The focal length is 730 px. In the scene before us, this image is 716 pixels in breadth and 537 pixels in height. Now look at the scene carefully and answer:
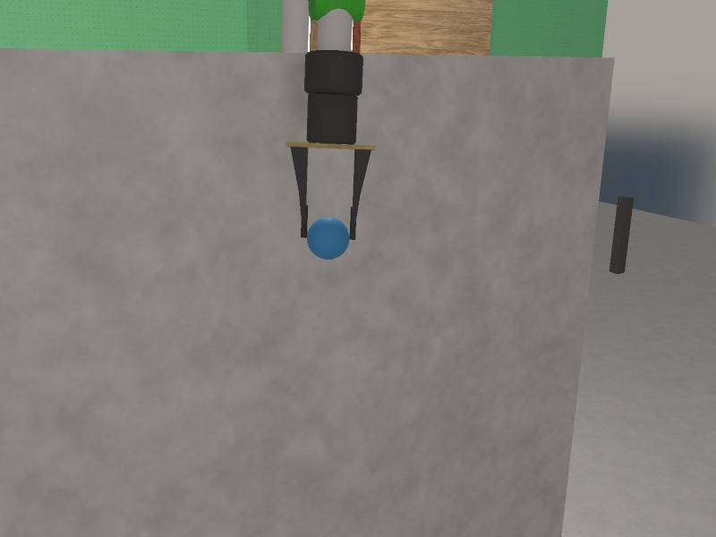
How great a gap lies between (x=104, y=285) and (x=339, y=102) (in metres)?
0.371

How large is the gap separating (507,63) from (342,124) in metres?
0.369

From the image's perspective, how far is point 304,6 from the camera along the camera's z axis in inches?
43.61

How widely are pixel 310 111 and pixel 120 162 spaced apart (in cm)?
24.1

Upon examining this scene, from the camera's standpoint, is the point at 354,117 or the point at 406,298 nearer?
the point at 354,117

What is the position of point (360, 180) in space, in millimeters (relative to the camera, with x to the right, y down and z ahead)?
(3, -114, 945)

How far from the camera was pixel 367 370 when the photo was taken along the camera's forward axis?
3.795 feet

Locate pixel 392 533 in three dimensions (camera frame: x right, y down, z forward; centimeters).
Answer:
(6.0, 46.6, 127.9)

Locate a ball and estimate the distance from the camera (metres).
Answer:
(328, 238), 0.940 metres

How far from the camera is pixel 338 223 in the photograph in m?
0.953

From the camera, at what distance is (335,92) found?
918 millimetres

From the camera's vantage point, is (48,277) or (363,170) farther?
(363,170)

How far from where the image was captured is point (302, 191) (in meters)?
0.949

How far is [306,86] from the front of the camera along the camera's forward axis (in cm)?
92.3

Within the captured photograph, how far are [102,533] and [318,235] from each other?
0.500 meters

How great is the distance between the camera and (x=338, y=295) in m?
1.092

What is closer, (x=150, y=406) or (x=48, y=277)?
(x=48, y=277)

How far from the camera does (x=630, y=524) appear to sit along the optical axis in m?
2.057
